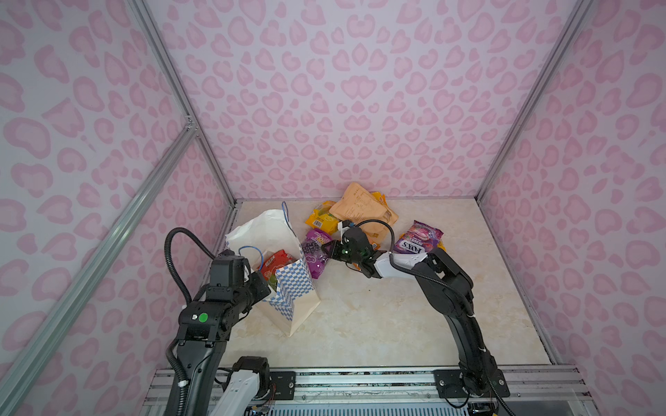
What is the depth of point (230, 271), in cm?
49.9
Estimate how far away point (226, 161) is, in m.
1.092
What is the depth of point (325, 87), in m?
0.892
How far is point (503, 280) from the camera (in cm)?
98.0
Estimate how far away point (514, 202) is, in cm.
104.4
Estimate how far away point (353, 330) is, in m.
0.853
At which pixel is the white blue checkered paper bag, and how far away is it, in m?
(295, 296), 0.812 m
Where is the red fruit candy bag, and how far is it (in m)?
(271, 263), 0.929 m
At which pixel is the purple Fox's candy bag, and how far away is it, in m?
(419, 237), 0.986 m
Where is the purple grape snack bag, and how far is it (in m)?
(317, 260), 0.923 m
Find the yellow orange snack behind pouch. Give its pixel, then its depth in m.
(377, 194), 1.178 m
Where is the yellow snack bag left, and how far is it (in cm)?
(321, 218), 108.7 cm
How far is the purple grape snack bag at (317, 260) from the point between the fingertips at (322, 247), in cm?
7.0
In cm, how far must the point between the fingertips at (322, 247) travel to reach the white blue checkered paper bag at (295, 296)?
22.8
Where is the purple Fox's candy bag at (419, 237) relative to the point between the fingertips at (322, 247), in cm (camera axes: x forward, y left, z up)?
0.8, -36.8, 3.4
